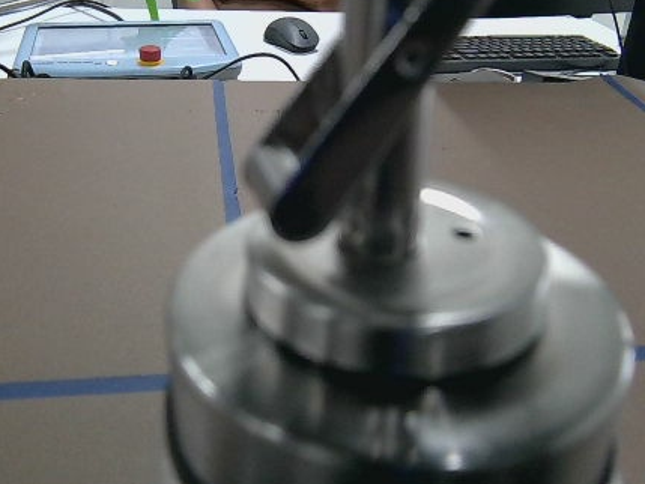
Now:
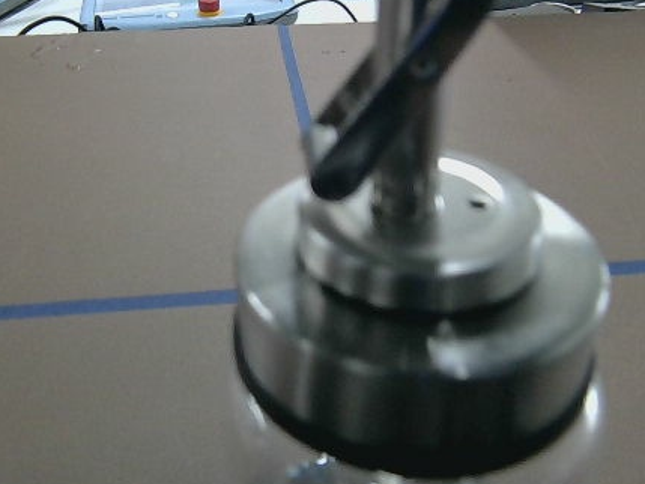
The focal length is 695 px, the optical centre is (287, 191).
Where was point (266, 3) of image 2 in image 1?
[210, 55]
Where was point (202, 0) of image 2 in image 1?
[143, 49]
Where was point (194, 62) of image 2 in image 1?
[121, 115]
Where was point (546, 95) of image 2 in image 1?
[480, 166]
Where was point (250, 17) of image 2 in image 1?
[187, 69]
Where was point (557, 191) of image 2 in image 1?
hidden
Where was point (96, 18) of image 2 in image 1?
[25, 63]
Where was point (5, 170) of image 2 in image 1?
out of view
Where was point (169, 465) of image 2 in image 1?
out of view
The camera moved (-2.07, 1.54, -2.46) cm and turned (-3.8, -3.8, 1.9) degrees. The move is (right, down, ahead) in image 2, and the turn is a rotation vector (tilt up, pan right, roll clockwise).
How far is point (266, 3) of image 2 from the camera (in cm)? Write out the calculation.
Same point in image 1: (210, 55)
Lens distortion: small
Corrected for the turn = (210, 55) rotated by (3.8, 3.8, -1.9) degrees = (250, 9)
Disparity in x = 250 - 266 = -16 px
Pixels from centre = 250 - 287 = -37 px
Depth = (focal length * move right - pixels from centre * move ahead) / disparity = (695 * (-2.07) - (-37) * (-2.46)) / (-16) = (-1438.65 - 91.02) / (-16) = -1529.67 / (-16) = 95.6 cm
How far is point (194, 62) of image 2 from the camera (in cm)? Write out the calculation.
Same point in image 1: (121, 115)
Lens distortion: small
Corrected for the turn = (121, 115) rotated by (3.8, 3.8, -1.9) degrees = (165, 74)
Disparity in x = 165 - 194 = -29 px
Pixels from centre = 165 - 287 = -122 px
Depth = (focal length * move right - pixels from centre * move ahead) / disparity = (695 * (-2.07) - (-122) * (-2.46)) / (-29) = (-1438.65 - 300.12) / (-29) = -1738.77 / (-29) = 60.0 cm
